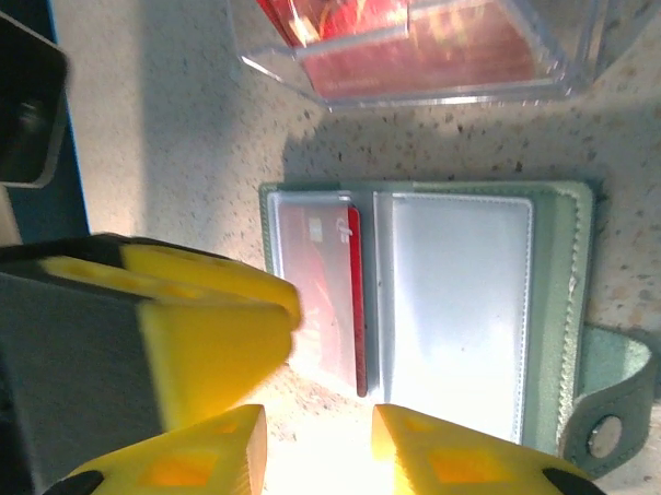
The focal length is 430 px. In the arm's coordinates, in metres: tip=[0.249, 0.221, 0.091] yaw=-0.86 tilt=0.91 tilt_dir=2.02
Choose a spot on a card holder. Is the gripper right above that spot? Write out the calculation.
Card holder: at (453, 317)
Where the gripper would land: (497, 336)
Offset right in the image ≈ -0.016 m
Offset up in the image ≈ 0.002 m
Image right, in the arm's axes = (cos(yaw), sin(yaw)) = (cos(-0.86), sin(-0.86)) = (0.652, -0.758)
Image up, in the arm's axes = (-sin(yaw), cos(yaw)) = (0.758, 0.652)
Move = offset right × image right + offset up × image up = -0.016 × (0.652, -0.758) + 0.002 × (0.758, 0.652) = (-0.009, 0.013) m
Target = tip + move = (0.249, 0.221) + (-0.009, 0.013) = (0.240, 0.234) m
Distance to move = √((-0.009)² + 0.013²) = 0.016 m
Lined up (within 0.02 m)? 0.016 < 0.02, so yes
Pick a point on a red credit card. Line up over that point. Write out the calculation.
Red credit card: at (327, 289)
Where the gripper would land: (497, 336)
Offset right in the image ≈ -0.077 m
Offset up in the image ≈ -0.001 m
Image right, in the arm's axes = (cos(yaw), sin(yaw)) = (cos(-0.86), sin(-0.86)) = (0.652, -0.758)
Image up, in the arm's axes = (-sin(yaw), cos(yaw)) = (0.758, 0.652)
Move = offset right × image right + offset up × image up = -0.077 × (0.652, -0.758) + (-0.001) × (0.758, 0.652) = (-0.051, 0.058) m
Target = tip + move = (0.249, 0.221) + (-0.051, 0.058) = (0.198, 0.279) m
Distance to move = √((-0.051)² + 0.058²) = 0.077 m
Lined up already (within 0.02 m)? 0.077 ≥ 0.02, so no
